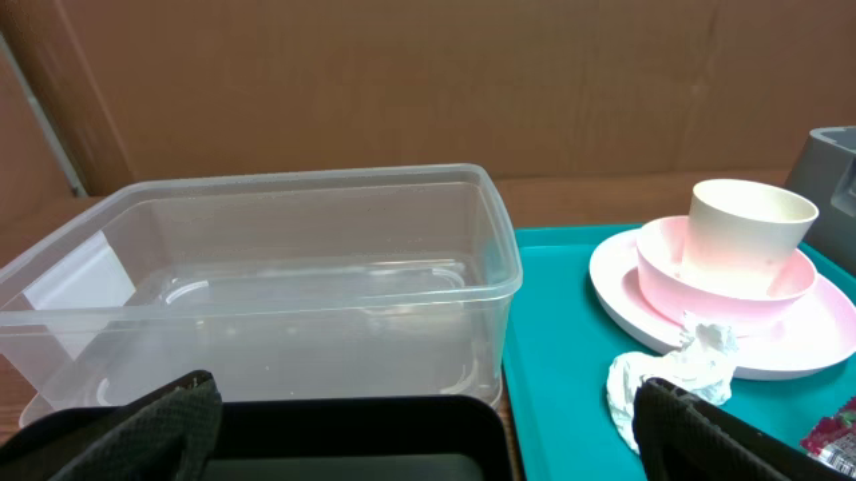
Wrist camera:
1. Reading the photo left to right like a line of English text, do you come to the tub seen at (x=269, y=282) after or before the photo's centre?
Before.
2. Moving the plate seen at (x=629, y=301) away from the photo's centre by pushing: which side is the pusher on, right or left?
Left.
